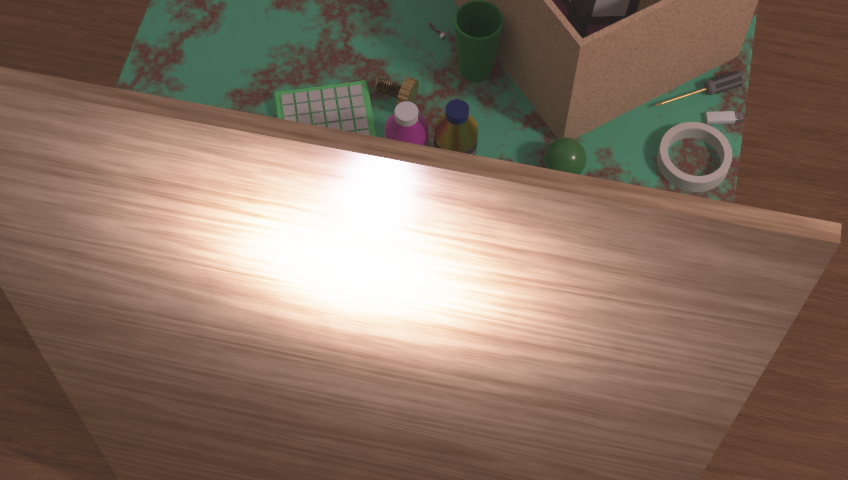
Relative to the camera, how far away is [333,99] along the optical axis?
180.2 cm

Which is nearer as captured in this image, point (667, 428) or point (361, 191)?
point (361, 191)

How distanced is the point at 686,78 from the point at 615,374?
56.6cm

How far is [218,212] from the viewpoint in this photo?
1.306 metres

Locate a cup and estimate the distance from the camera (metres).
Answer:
(472,48), 1.759 metres

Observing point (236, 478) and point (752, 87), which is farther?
point (752, 87)

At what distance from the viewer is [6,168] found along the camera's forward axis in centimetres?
132.2

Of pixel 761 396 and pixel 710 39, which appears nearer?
pixel 710 39

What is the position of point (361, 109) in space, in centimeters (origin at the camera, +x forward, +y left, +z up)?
(179.4, 8.6, 17.9)

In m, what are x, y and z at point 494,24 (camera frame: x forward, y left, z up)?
(1.784, -0.096, 0.294)

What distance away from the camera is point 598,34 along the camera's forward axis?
160.6 cm

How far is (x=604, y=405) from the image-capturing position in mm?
1519

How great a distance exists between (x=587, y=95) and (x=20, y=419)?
134.7 centimetres

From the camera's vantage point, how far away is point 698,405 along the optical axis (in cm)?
146.2

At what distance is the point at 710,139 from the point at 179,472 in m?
1.002

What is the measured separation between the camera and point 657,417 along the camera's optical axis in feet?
4.973

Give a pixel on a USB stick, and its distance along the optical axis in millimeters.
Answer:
[723,117], 1802 millimeters

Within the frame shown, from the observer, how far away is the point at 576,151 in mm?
1721

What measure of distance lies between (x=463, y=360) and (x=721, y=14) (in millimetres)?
607
